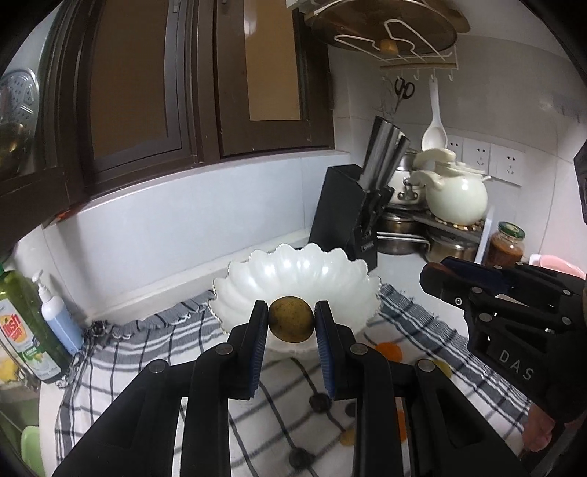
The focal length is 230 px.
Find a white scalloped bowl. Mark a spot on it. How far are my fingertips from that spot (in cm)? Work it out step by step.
Where the fingertips would meet: pixel (290, 308), depth ~ 13.1 cm
White scalloped bowl: pixel (297, 272), depth ~ 47.7 cm
Ahead = object depth - fingertip depth = 47.7 - 13.1 = 34.6 cm
Right of the fingertips ~ 1.5 cm
Down from the fingertips ~ 1.3 cm
Distance = sqrt(ahead**2 + right**2 + down**2) = sqrt(34.6**2 + 1.5**2 + 1.3**2) = 34.7 cm
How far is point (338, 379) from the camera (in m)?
0.063
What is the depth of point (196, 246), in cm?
43.9
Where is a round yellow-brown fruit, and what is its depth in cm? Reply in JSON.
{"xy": [291, 320], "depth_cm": 11.7}
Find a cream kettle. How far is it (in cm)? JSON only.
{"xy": [457, 195], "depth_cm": 35.8}
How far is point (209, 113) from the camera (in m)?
0.407
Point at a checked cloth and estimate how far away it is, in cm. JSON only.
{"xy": [147, 349], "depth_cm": 31.7}
